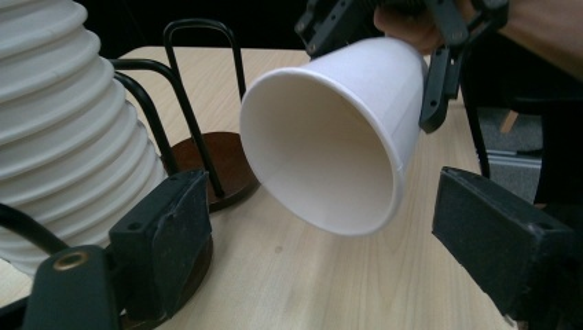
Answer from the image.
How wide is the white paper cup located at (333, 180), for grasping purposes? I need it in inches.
Looks like 3.2 in.
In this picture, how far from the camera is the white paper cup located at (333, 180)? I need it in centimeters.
The depth is 17.3 cm.
